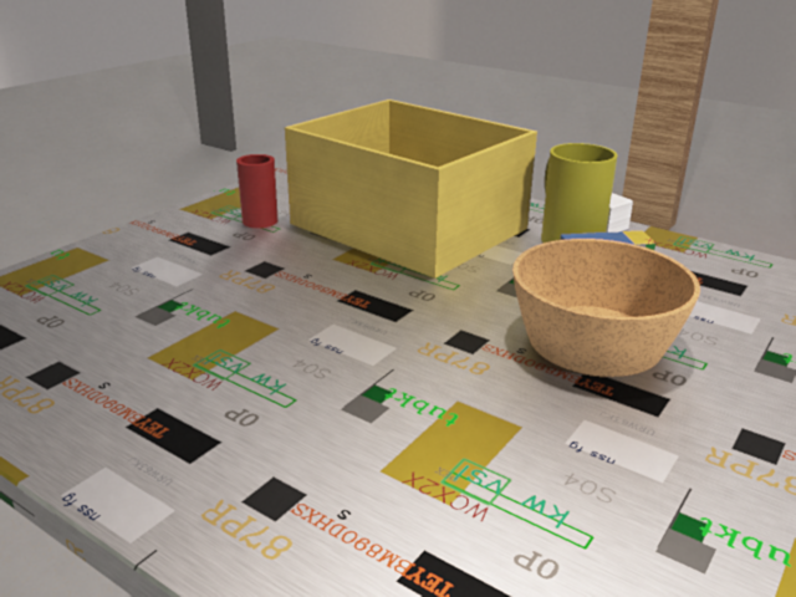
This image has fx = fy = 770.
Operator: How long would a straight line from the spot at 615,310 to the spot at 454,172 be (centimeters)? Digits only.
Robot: 19.2
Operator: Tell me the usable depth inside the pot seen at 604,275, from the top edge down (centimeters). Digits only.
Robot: 5.7
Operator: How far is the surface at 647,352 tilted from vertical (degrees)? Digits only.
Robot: 19
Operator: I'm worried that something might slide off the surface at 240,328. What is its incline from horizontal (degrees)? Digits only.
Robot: 0
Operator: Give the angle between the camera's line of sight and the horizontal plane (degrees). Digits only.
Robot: 28
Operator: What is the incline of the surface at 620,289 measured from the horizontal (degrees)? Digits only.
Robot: 71
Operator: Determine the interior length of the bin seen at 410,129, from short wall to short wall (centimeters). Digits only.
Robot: 19.6
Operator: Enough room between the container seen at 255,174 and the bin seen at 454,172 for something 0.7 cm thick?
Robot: Yes.
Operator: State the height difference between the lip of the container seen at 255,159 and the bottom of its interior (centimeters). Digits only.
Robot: 6.3
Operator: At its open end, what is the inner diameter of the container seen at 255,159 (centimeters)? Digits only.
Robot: 3.1
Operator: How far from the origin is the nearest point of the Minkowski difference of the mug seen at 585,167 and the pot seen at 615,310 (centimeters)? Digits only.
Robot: 10.3
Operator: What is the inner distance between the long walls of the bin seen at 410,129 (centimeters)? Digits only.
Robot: 15.9
